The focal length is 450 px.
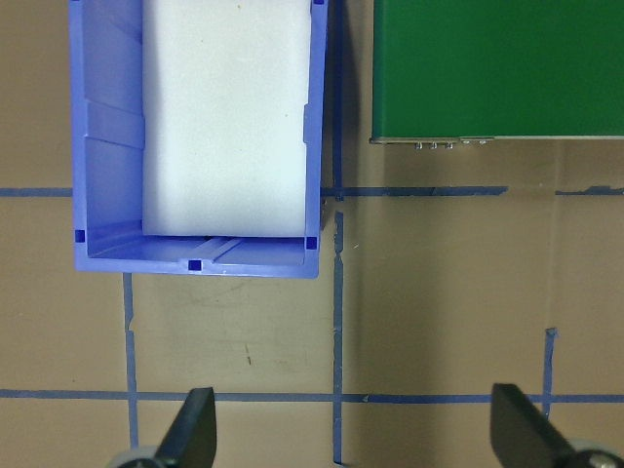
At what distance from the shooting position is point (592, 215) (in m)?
0.49

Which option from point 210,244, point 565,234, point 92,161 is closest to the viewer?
point 92,161

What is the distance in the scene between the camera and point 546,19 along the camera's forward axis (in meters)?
0.40

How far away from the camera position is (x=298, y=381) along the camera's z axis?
1.712 feet

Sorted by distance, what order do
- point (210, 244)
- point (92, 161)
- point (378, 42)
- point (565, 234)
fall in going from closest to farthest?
1. point (92, 161)
2. point (378, 42)
3. point (210, 244)
4. point (565, 234)

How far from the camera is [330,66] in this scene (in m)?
0.48

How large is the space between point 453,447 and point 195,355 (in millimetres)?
318

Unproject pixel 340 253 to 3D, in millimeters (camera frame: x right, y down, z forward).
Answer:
(28, 22, 503)

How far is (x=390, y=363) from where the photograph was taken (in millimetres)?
515

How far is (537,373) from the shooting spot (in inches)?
20.06

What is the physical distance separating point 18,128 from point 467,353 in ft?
1.85

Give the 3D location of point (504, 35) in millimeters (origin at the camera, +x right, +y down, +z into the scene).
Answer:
(169, -178, 404)

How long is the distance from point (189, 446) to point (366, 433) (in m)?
0.46

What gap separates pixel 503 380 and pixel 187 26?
0.51 metres

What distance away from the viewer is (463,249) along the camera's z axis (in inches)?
19.56

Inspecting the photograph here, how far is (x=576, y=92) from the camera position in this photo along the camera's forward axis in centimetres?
40.7

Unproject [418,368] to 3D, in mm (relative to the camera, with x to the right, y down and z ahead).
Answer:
(117, 153, 514)

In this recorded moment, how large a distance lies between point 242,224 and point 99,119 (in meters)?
0.16

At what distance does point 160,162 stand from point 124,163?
0.04 meters

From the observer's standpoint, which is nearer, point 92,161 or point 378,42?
point 92,161

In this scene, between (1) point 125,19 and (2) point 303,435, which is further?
(2) point 303,435

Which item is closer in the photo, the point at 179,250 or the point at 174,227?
the point at 179,250

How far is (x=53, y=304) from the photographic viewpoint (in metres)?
0.52
